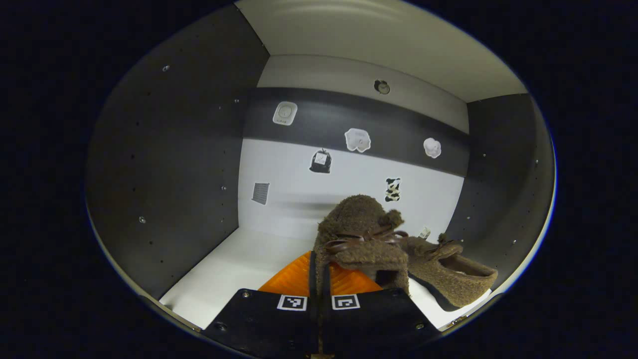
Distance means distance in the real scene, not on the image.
Query: Point <345, 192> to point <204, 231>, how far?
Result: The segment joining point <345, 192> and point <204, 231> has a length of 24.3 cm.
Query: How much distance separates the camera from point <204, 231>?
Result: As far as I can tell, point <204, 231> is 17.9 cm from the camera.
Query: From this vantage point, how far off is point <345, 192>?
Result: From where the picture was taken, point <345, 192> is about 27.6 cm away.
Query: How far does the camera sit from point <306, 204>?
Result: From the viewpoint of this photo, point <306, 204> is 28.3 cm away.
Query: Under 10 cm from the camera, point <311, 124>? Reply YES or NO.
Result: NO
Query: Measure how far point <342, 112> and point <306, 204> are from each other.
Result: Taking depth into account, point <342, 112> and point <306, 204> are 19.4 cm apart.
Query: how far away is point <342, 112> from the camera in this shot
Result: Point <342, 112> lies at roughly 24.6 cm from the camera.
Query: What's the camera depth reading for point <343, 181>?
Result: The distance from the camera to point <343, 181> is 27.1 cm.
